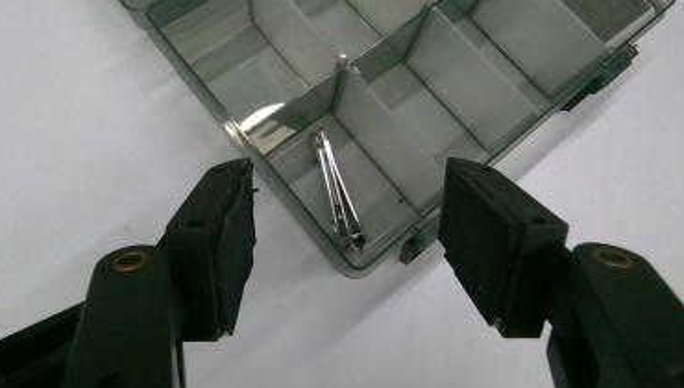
Straight-line distance, the thin silver metal clip at 341,191 to the surface at 564,255: 11.5cm.
Relative to the camera, the thin silver metal clip at 341,191 sits at a depth of 18.3cm.
The distance from the surface at 350,137 to the surface at 341,193 is 2.8cm.
Between the surface at 259,283 and the surface at 564,255, the one lying at greater depth is the surface at 259,283.
The camera is separated from the surface at 350,137 by 19.0cm.
Between the surface at 533,300 and the surface at 65,204, the one more in the foreground is the surface at 533,300.
The camera is separated from the surface at 341,193 by 18.2cm.
